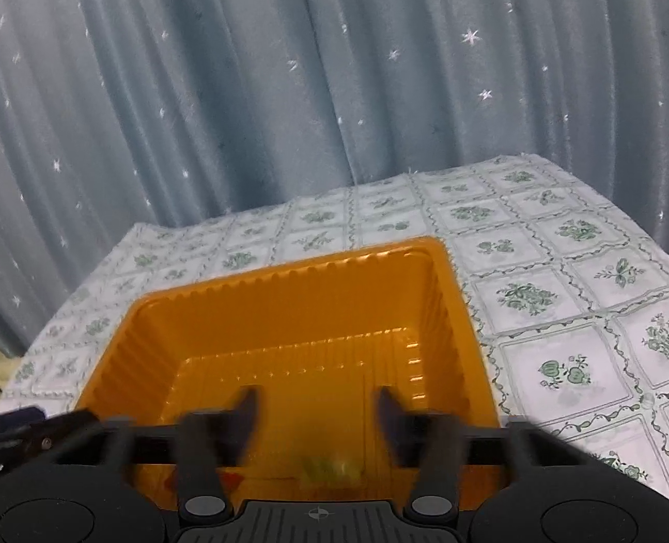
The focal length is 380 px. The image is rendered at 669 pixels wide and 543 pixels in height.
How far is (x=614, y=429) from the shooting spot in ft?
0.594

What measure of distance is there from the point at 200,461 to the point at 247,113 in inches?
26.88

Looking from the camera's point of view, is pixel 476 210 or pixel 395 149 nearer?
pixel 476 210

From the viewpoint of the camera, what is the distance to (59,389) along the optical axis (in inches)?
13.62

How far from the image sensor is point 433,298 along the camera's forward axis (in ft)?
0.827

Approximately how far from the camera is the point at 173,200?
0.705m

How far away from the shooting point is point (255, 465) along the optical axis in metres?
0.231

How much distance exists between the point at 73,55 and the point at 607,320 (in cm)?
87.9

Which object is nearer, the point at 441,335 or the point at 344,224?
the point at 441,335

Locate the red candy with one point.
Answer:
(231, 479)

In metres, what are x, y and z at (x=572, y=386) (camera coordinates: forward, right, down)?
(0.219, 0.163, 0.074)

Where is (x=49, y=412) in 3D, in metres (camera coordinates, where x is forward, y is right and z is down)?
(0.317, -0.311, 0.148)

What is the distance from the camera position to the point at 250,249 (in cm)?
51.7

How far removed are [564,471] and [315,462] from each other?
0.194 meters

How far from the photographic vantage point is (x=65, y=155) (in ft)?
2.066

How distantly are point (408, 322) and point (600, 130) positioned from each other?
26.58 inches

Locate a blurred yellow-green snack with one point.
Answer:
(329, 467)

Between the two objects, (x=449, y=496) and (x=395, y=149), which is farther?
(x=395, y=149)

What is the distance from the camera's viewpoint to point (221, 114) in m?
0.656
